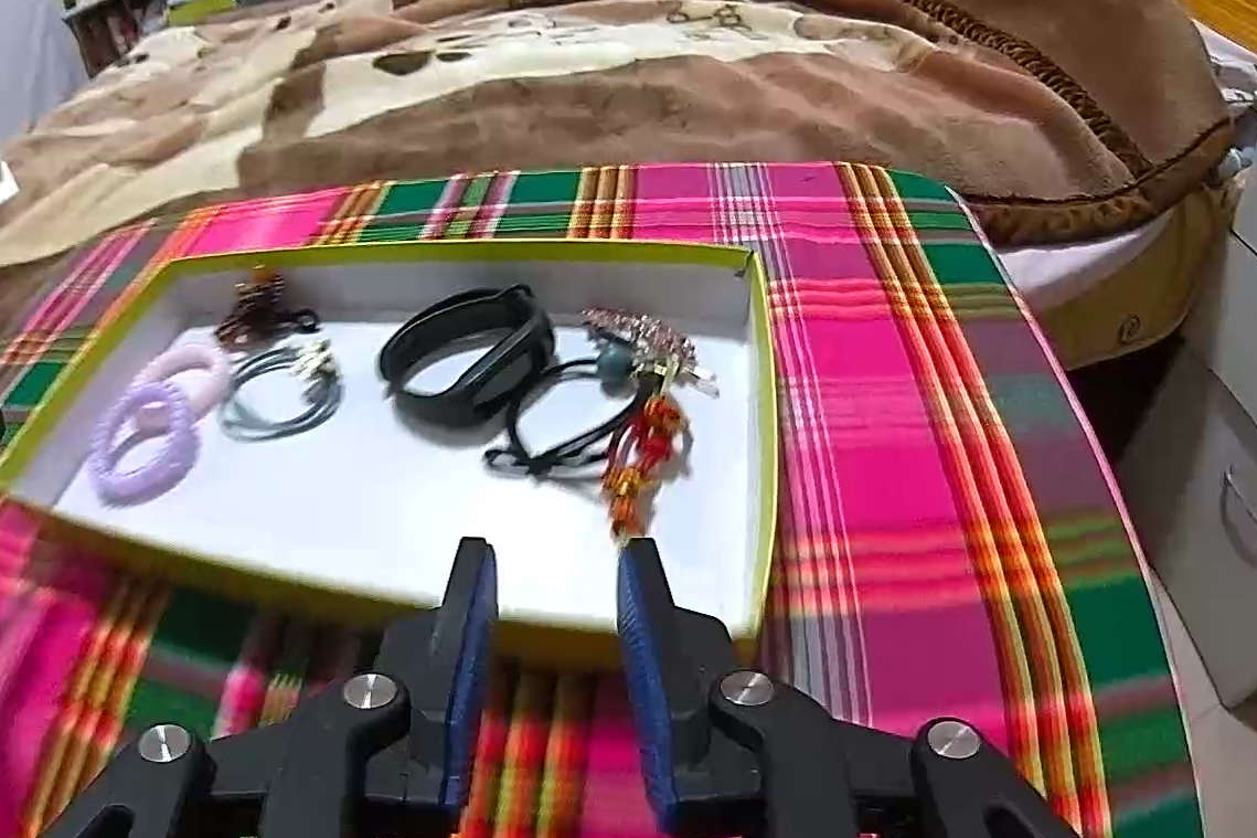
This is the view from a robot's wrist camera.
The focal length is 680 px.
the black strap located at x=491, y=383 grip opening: 6.2 cm
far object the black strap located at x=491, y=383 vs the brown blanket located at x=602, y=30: The brown blanket
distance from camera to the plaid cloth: 17.3 cm
